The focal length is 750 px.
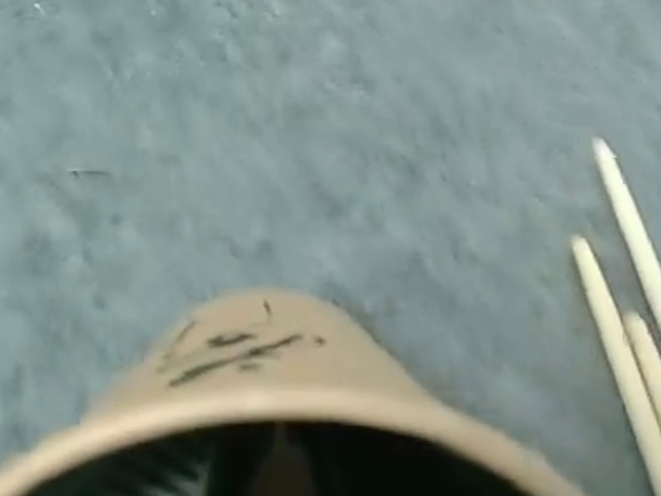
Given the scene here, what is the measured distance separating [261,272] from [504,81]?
11.1cm

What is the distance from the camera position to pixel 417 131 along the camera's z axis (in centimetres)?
22.9

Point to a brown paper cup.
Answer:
[258, 369]

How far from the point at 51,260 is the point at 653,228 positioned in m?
0.17

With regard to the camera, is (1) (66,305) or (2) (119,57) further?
(2) (119,57)

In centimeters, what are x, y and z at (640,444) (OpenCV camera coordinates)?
(7.3, 4.7, 17.8)

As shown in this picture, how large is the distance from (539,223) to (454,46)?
0.08 meters

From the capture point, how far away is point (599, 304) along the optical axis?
0.20 m

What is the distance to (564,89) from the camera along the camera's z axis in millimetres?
250

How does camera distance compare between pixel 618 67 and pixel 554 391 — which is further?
pixel 618 67

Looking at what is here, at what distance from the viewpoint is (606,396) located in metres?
0.18

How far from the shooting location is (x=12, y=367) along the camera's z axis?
0.566 feet

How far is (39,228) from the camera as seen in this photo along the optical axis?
193 mm

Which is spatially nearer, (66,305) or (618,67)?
(66,305)

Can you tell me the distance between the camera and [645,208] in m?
0.22

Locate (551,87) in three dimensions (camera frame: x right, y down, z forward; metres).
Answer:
(0.074, -0.053, 0.250)

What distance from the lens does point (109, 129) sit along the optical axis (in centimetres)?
21.5

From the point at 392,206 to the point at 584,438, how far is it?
0.257 ft
